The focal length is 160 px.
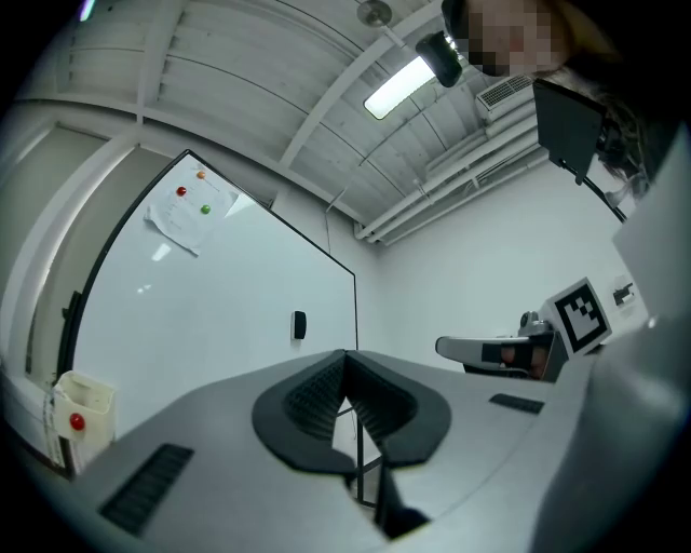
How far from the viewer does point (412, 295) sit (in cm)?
173.7

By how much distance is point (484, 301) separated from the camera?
1.194m

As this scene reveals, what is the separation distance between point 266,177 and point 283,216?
19.56 inches

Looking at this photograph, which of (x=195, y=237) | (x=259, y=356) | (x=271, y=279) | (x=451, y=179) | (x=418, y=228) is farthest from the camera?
(x=418, y=228)

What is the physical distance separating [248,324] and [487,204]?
90.08 inches

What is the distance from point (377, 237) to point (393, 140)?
1128mm

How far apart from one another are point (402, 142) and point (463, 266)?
139.8cm

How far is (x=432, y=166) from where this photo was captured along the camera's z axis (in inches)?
57.39

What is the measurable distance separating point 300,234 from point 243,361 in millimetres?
637

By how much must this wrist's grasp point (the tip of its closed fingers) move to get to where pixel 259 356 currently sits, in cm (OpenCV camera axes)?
(-29.0, 22.0, 36.6)

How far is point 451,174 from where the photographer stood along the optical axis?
1.258 metres

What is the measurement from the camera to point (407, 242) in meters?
2.031

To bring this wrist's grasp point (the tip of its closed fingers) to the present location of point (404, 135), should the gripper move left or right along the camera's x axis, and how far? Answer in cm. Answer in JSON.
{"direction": "right", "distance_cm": 57.9}

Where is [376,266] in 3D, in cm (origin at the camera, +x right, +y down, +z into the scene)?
(43.3, -12.4, 217.4)

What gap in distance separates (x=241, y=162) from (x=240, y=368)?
1.783 metres

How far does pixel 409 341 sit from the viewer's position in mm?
1574

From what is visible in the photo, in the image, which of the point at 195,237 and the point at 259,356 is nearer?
the point at 195,237

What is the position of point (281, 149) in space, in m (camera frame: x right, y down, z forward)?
(-0.640, -1.282, 1.357)

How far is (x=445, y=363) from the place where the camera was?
1.252 metres

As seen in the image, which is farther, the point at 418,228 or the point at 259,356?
the point at 418,228

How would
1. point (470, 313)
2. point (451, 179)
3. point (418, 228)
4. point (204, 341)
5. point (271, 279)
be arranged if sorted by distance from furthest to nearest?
point (418, 228) > point (451, 179) > point (470, 313) > point (271, 279) > point (204, 341)

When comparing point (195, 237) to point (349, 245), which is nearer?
point (195, 237)

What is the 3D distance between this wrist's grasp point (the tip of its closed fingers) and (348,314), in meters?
0.933

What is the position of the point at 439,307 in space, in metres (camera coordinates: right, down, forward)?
(0.960, 0.321, 1.485)

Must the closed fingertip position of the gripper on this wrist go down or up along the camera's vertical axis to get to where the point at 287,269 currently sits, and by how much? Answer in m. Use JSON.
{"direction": "up", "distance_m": 0.079}

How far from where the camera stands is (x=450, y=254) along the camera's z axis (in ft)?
5.139

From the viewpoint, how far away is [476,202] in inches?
58.00
